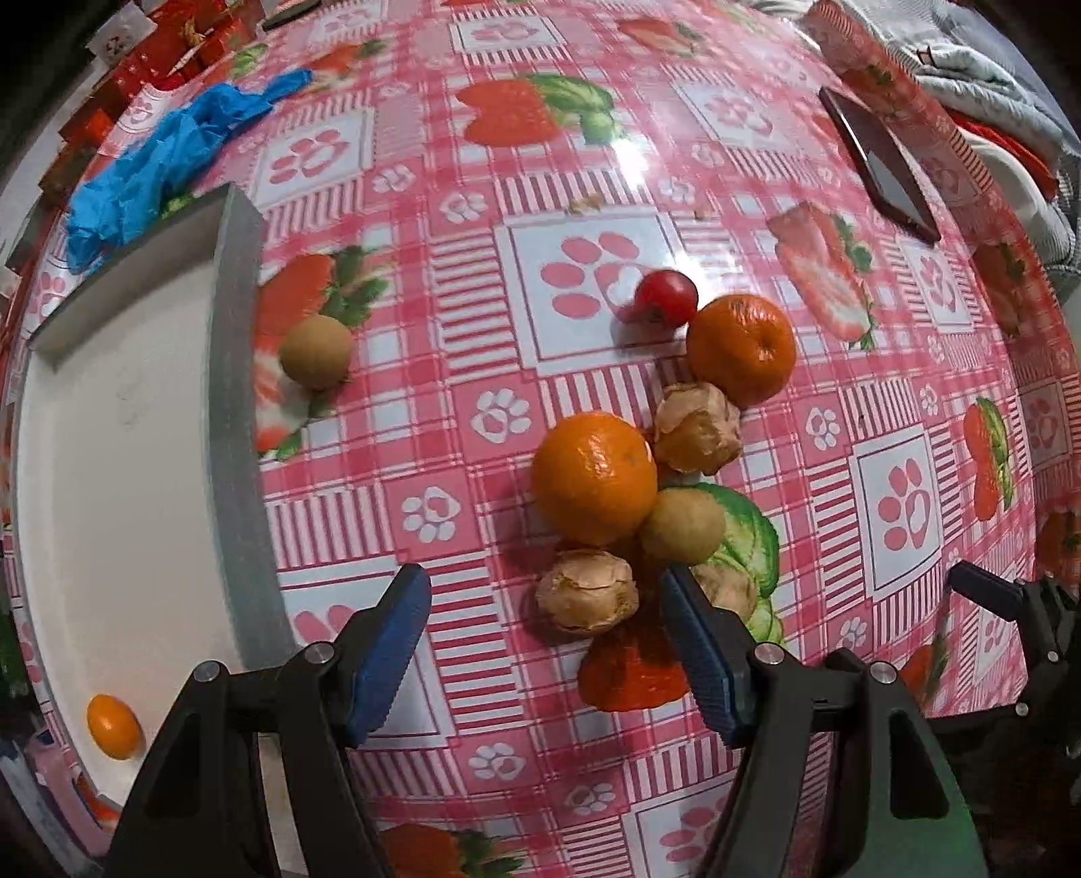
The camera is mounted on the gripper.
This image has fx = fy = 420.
(1) If you removed whichever of the small tan fruit at (317, 348) or the orange at (594, 471) is further right in the image, which would remain?
Solution: the small tan fruit
(2) In OpenGL-style texture coordinates with v = 0 at the bottom of the image, which has the greater v, the orange at (594, 471) or the small red tomato at (666, 294)?
Solution: the small red tomato
(3) If this image loads line by line from the top down, which of the orange at (594, 471) or the small red tomato at (666, 294) appears on screen first?
Solution: the small red tomato
(4) Suppose the picture is rotated 270 degrees counterclockwise. Is the small tan fruit at (317, 348) then in the bottom or top half?
Solution: top
